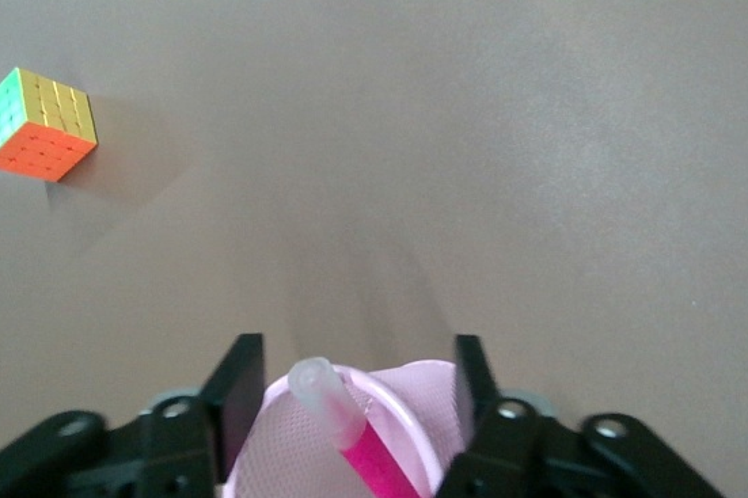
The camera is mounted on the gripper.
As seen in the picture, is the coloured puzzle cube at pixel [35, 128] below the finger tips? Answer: No.
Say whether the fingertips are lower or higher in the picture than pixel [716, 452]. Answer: Higher.
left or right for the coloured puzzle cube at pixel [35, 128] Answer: Left.
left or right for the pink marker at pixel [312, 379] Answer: Left.
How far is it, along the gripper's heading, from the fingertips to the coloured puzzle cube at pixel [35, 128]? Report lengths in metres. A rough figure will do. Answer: 0.24m.
